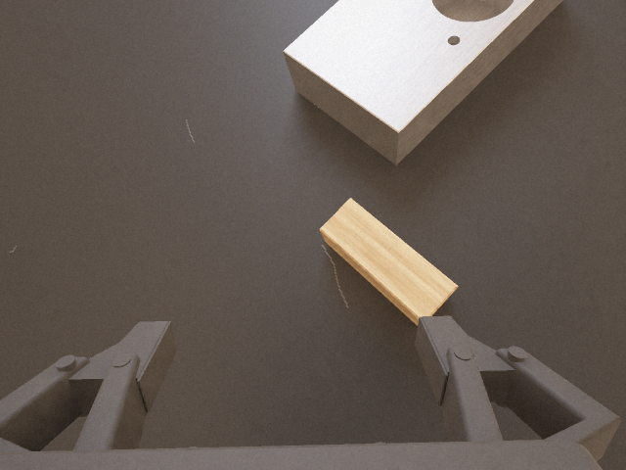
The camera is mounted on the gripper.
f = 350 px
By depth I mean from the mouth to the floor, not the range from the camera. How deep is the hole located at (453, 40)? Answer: around 0.4 centimeters
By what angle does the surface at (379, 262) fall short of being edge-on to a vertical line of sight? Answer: around 90 degrees
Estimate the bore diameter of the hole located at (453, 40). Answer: around 0.6 centimeters
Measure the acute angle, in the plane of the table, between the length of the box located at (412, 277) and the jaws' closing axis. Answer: around 47 degrees
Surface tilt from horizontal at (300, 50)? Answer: around 0 degrees
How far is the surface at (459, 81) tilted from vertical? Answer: around 1 degree
